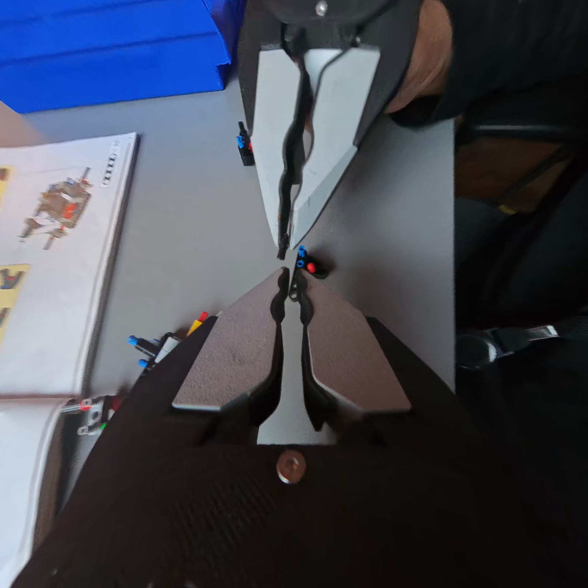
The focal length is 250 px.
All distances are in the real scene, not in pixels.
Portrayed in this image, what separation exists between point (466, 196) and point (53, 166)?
1150mm

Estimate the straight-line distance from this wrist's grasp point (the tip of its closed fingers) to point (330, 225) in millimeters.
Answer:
75

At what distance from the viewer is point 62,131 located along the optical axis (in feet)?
0.929

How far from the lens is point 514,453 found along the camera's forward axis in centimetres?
16.5

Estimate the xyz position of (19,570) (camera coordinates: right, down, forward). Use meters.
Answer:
(-0.162, 0.163, 0.146)

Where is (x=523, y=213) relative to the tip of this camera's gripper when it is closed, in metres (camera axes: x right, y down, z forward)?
(0.252, -0.073, 0.118)

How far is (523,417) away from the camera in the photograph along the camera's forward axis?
15.8 centimetres

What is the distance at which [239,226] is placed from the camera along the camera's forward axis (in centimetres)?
21.6

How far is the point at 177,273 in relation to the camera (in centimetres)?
20.9

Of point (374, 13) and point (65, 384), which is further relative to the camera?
point (65, 384)

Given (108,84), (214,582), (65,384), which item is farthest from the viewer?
(108,84)

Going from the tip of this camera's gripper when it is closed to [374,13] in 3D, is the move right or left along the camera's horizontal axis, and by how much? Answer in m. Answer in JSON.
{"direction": "right", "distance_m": 0.037}

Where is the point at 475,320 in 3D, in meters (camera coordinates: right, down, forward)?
(0.146, 0.021, 0.199)

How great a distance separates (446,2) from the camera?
0.170m

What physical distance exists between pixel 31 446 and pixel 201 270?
161 mm

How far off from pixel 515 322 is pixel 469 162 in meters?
1.094

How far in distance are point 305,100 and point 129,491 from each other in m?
0.175

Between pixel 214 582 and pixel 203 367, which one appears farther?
pixel 203 367

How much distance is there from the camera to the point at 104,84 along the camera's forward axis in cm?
26.7

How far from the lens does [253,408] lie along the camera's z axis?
0.069 metres

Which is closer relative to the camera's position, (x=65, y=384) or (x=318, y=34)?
(x=318, y=34)

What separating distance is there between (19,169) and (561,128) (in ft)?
1.786

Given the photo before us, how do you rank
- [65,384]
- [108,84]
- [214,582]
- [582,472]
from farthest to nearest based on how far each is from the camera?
[108,84] → [65,384] → [582,472] → [214,582]

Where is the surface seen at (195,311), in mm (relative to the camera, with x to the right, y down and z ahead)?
(-78, 14, 197)

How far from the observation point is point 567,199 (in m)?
0.184

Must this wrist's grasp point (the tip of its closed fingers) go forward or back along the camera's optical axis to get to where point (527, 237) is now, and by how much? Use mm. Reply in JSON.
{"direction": "forward", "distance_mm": 50}

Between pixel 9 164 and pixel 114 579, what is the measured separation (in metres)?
0.409
